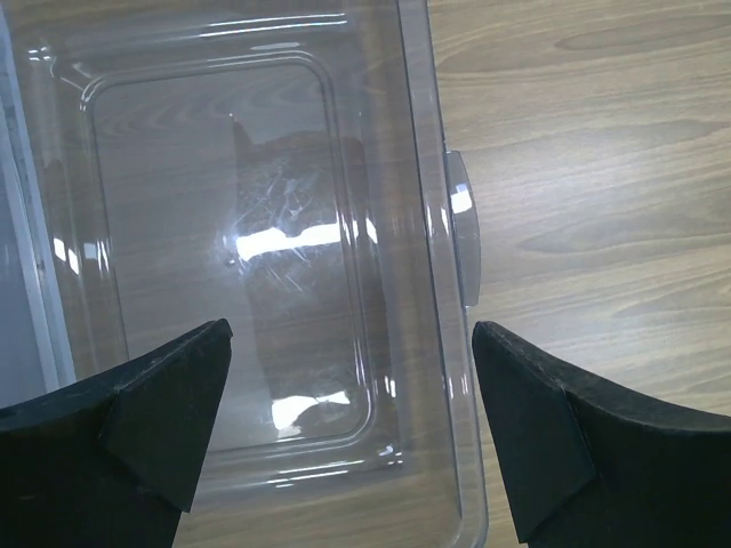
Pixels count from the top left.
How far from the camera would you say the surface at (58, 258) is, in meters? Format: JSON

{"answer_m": 0.340}

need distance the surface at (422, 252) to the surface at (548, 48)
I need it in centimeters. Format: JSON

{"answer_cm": 18.6}

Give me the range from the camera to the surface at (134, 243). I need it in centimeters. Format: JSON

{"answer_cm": 34.1}

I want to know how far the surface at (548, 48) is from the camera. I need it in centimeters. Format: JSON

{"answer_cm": 34.2}

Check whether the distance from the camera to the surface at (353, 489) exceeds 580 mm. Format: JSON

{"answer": false}

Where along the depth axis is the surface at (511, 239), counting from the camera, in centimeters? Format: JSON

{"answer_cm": 34.8}

